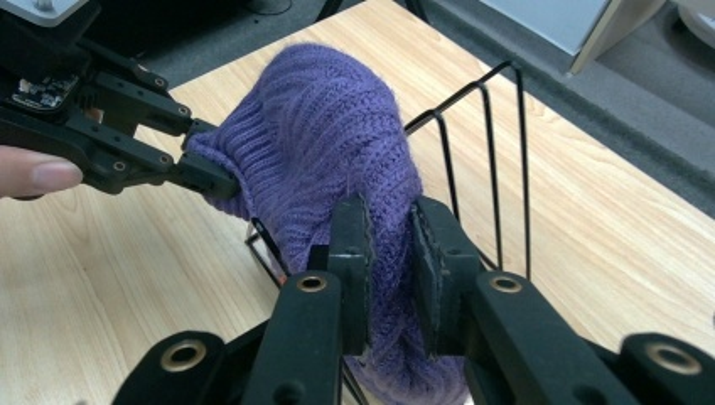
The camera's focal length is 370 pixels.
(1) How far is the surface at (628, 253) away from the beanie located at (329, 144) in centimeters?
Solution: 32.5cm
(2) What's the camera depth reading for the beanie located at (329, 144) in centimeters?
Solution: 13.0cm
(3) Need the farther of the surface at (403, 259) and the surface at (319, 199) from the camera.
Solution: The surface at (319, 199)
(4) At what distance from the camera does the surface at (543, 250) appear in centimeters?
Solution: 32.5cm
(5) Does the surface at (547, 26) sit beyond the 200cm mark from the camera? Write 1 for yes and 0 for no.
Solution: 0
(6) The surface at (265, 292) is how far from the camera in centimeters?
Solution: 30.5cm
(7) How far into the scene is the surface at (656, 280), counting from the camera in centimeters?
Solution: 31.1cm
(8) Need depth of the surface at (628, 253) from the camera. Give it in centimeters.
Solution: 32.4cm
